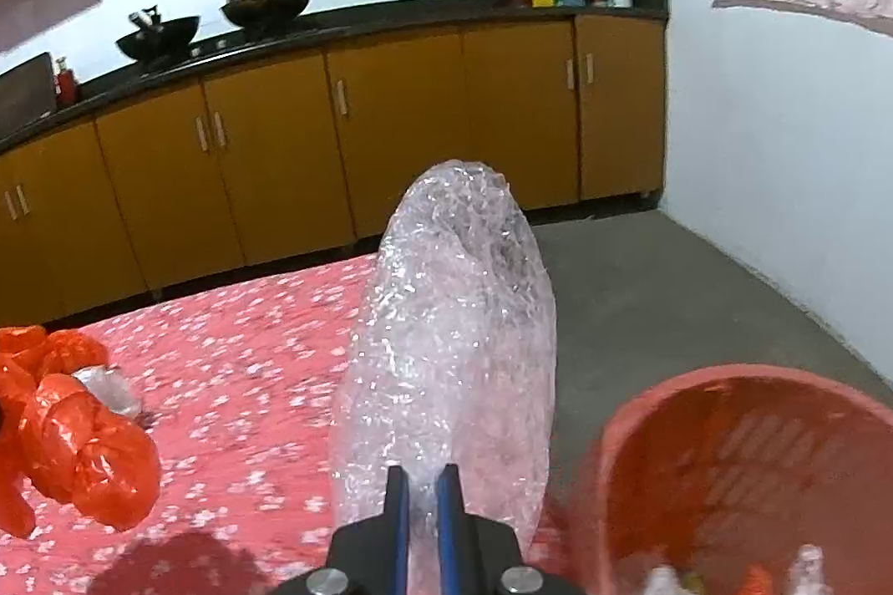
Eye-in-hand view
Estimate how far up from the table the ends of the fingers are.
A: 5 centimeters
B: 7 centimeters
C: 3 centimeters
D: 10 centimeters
D
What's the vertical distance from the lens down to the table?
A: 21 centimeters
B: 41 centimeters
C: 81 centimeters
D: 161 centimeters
A
